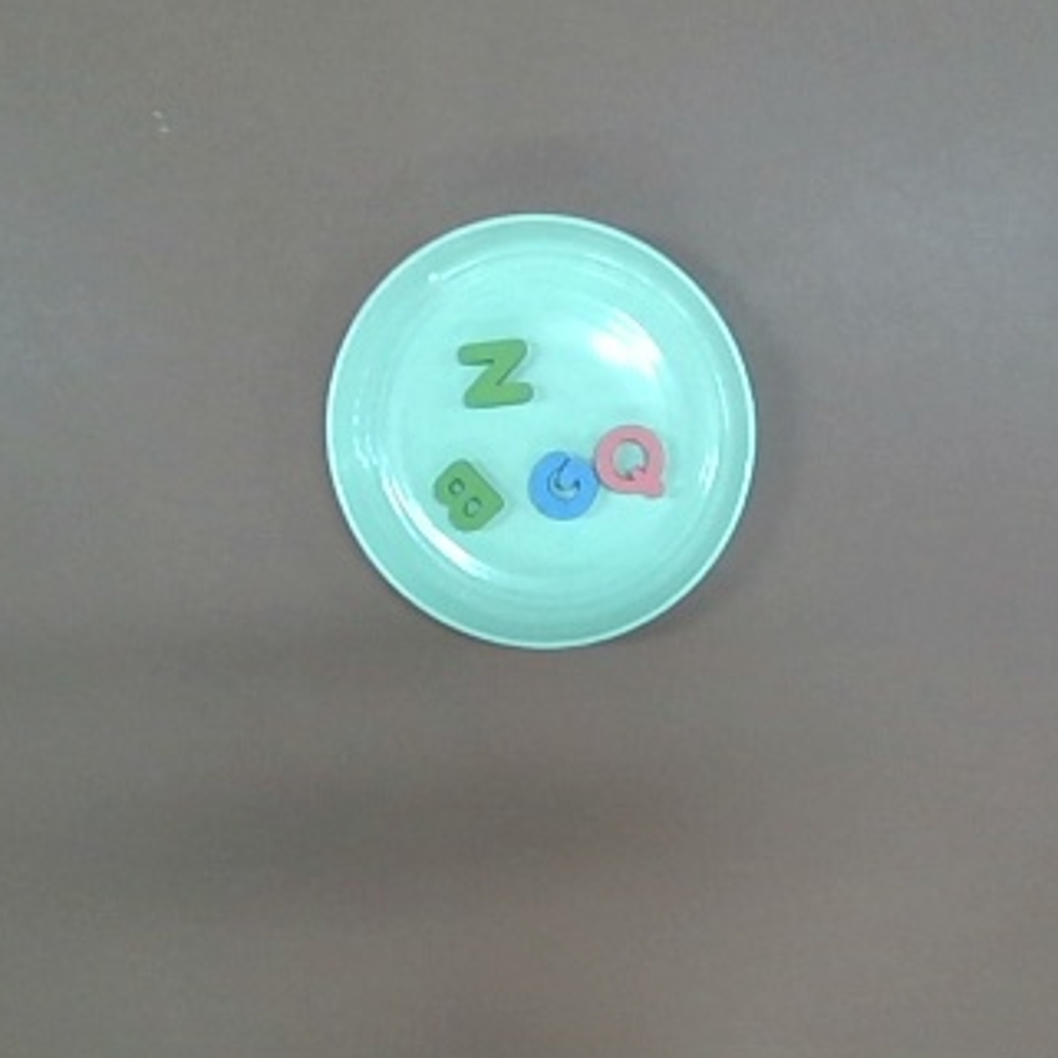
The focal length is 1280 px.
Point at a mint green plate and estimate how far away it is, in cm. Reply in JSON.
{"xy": [542, 416], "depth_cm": 60.8}
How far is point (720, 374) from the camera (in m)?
0.59
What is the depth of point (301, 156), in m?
0.59
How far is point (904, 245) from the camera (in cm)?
59.6
